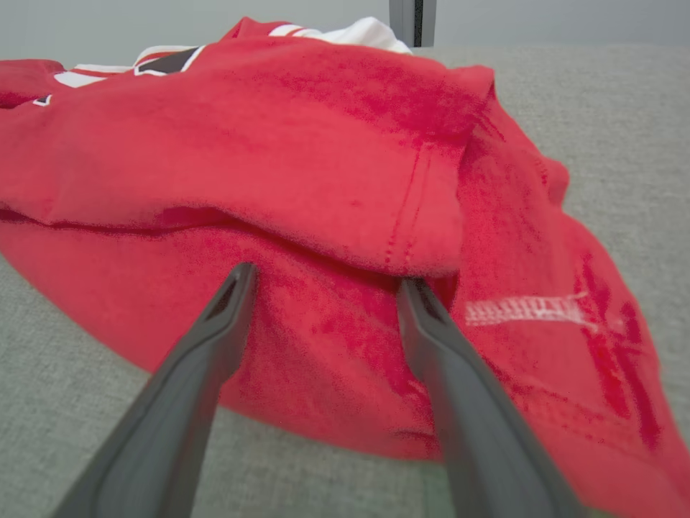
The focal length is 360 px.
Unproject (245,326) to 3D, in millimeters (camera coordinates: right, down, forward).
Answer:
(-26, 17, 90)

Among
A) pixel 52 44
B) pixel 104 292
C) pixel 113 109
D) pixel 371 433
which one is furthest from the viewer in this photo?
pixel 52 44

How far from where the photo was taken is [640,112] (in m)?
0.167

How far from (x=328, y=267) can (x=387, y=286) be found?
1.9 cm

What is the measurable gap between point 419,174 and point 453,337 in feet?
0.202

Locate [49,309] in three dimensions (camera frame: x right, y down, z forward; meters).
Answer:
(-0.115, 0.020, 0.129)

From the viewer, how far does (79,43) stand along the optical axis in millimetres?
633

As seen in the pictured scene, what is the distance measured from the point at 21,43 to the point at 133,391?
3.122 feet

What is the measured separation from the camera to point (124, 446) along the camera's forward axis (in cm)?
5.5

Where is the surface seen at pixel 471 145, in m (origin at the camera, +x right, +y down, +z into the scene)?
(0.050, -0.045, 0.140)

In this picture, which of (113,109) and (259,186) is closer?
(259,186)

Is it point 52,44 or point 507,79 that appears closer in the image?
point 507,79

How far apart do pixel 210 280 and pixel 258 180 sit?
1.44 inches

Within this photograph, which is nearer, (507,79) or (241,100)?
(241,100)

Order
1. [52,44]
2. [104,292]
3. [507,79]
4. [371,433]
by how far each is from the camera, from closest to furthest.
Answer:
[371,433]
[104,292]
[507,79]
[52,44]

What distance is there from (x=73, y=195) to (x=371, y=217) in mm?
122

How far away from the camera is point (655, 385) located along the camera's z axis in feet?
0.281

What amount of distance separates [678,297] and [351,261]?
9.8 cm

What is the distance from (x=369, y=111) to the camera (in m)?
0.136

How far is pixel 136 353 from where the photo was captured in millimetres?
113

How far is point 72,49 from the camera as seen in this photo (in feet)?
2.122

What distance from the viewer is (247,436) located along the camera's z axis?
3.73 inches

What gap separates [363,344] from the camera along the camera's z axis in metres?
0.101
